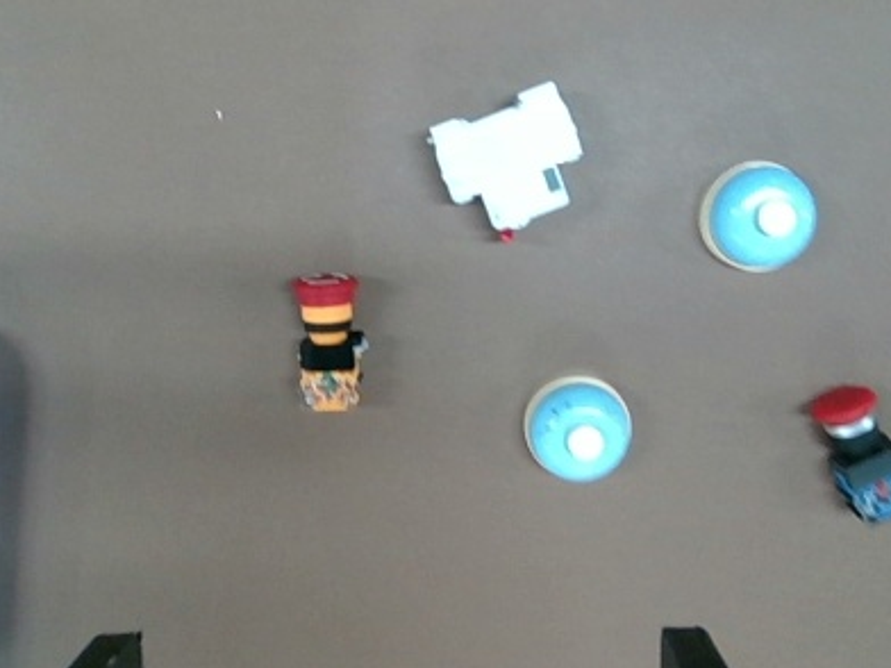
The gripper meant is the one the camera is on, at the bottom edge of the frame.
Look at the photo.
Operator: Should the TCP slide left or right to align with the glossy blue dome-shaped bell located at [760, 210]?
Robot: right
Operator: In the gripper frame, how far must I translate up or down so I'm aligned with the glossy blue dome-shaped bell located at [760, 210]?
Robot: up by 86 mm
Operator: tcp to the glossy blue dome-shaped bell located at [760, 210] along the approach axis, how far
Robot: 336 mm
